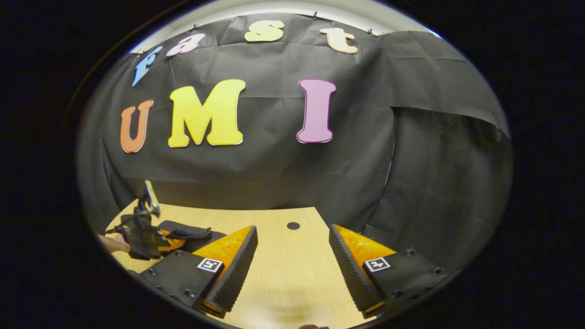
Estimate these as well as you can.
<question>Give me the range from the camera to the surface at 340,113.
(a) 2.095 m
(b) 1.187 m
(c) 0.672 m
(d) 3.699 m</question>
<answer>c</answer>
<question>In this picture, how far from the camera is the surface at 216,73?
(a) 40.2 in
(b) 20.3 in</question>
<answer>b</answer>
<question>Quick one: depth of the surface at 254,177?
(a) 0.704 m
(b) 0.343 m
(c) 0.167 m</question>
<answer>a</answer>
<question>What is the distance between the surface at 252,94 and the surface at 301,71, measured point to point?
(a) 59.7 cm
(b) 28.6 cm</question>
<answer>b</answer>
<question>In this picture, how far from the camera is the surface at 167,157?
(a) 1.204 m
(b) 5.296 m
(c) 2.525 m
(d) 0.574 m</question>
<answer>d</answer>
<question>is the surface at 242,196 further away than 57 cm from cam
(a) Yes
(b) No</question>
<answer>a</answer>
